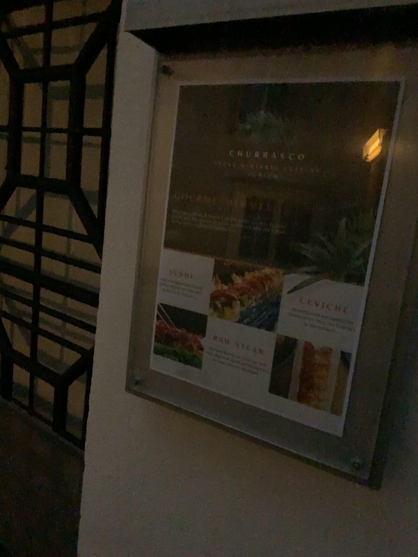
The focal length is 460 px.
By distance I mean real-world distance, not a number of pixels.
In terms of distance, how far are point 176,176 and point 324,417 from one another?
0.38 metres

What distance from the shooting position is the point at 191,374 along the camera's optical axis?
0.68 meters

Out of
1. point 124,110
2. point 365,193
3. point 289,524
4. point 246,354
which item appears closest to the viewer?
point 365,193

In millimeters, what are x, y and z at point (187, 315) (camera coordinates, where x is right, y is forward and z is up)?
(-30, 670, -63)

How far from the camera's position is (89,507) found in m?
0.86

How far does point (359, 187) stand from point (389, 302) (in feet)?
0.45

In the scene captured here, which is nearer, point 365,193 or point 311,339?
point 365,193

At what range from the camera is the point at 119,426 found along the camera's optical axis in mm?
806

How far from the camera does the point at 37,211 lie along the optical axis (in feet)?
4.93

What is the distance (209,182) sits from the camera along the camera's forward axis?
0.63 metres

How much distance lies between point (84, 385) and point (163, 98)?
1210mm

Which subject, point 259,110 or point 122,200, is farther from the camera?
point 122,200

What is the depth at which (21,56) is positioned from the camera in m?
1.61

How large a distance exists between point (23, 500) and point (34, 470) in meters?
0.15

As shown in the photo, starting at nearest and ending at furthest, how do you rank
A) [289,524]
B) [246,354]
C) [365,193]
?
[365,193] → [246,354] → [289,524]

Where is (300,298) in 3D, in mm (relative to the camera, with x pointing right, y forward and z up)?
(116, 581, -32)

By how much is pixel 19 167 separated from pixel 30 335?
59 centimetres

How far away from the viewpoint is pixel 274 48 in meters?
0.58

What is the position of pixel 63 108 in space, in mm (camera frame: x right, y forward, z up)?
(-494, 1574, 557)

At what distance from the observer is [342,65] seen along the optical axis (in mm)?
538

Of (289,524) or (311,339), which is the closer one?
(311,339)

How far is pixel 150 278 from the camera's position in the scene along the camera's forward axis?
2.30ft

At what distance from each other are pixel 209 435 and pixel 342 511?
0.22 m
